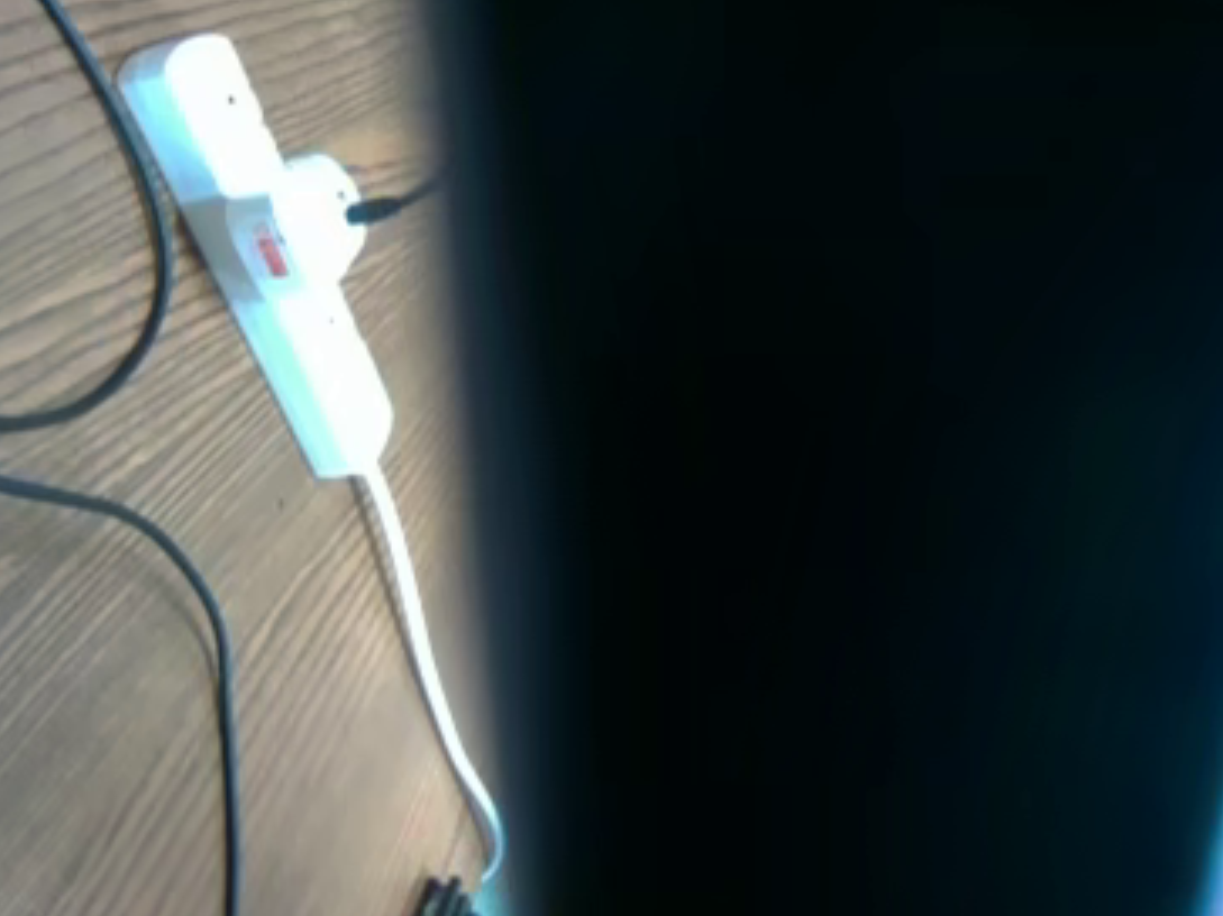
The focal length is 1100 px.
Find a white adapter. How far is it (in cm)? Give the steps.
Pixel: (264, 207)
Endpoints: (186, 37), (389, 436)
Apparent size = sqrt((389 - 186)^2 + (436 - 37)^2) = 448 px
Actual size ≈ 20.3 cm
Distance from the camera = focal length * actual size / apparent size = 1100 * 20.3 / 448 = 49.8 cm
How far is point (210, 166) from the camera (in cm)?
45.5
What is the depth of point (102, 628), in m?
0.40
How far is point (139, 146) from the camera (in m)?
0.44
